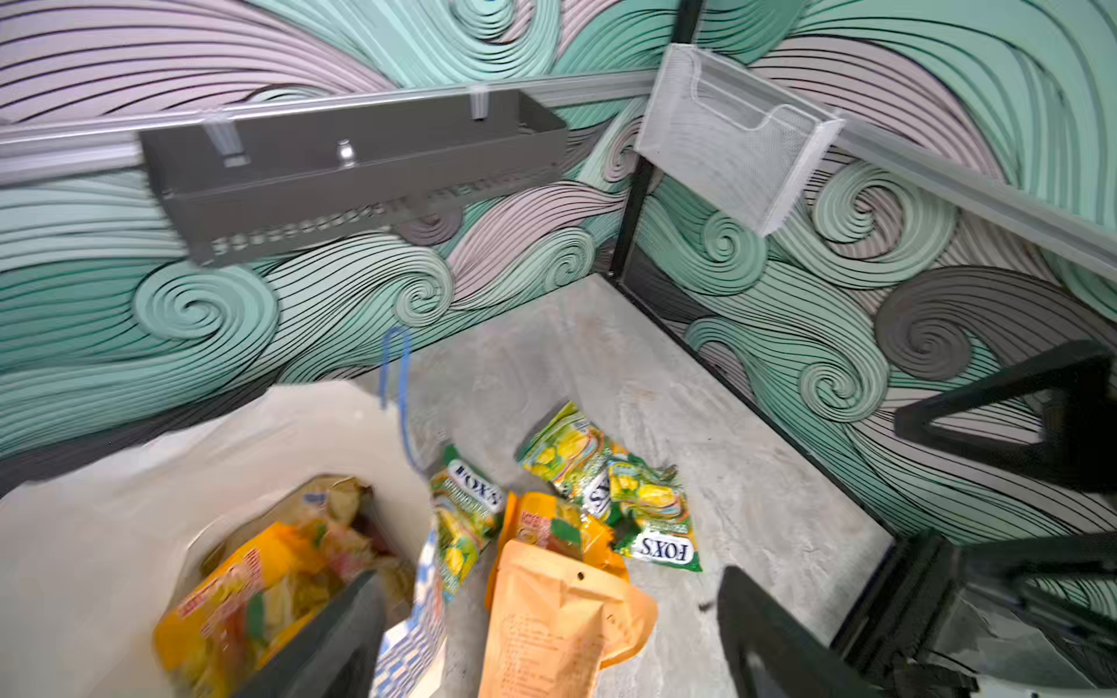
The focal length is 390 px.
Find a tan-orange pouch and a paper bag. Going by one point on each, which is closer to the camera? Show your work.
Tan-orange pouch: pixel (572, 621), depth ≈ 39.8 cm
Paper bag: pixel (102, 531), depth ≈ 33.0 cm
Depths: 33.0 < 39.8
Answer: paper bag
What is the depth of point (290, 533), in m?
0.425
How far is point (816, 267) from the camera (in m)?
0.629
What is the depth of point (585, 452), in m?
0.592
